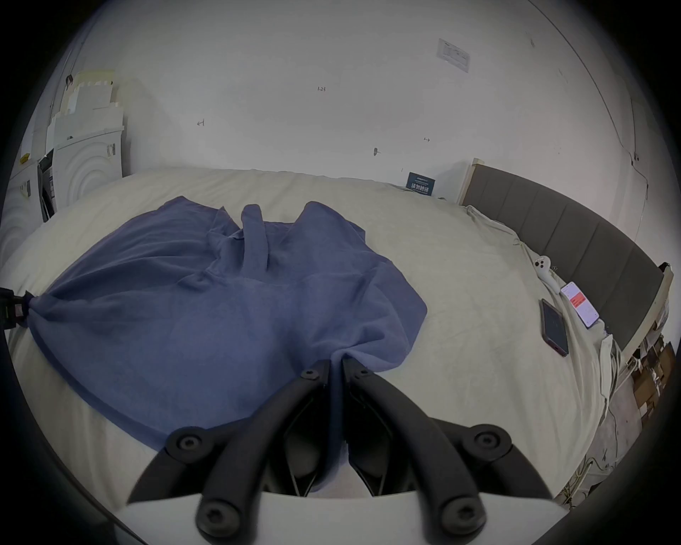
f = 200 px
**Question:** Tell me which of the spot at pixel <420, 242> and the spot at pixel <262, 375> sits nearer to the lens.
**Answer:** The spot at pixel <262, 375>.

**Question:** Tell me which of the spot at pixel <196, 228> and the spot at pixel <421, 239> sits nearer to the lens.
**Answer:** The spot at pixel <196, 228>.

**Question:** Tell me which of the spot at pixel <393, 175> and the spot at pixel <247, 275> sits nearer to the lens.
**Answer:** The spot at pixel <247, 275>.

**Question:** distance camera the spot at pixel <236, 212>
Answer in centimeters.
**Answer:** 34.1 cm.

**Question:** how far is it the spot at pixel <236, 212> to the spot at pixel <421, 239>
Answer in centimeters.
**Answer:** 37.6 cm.

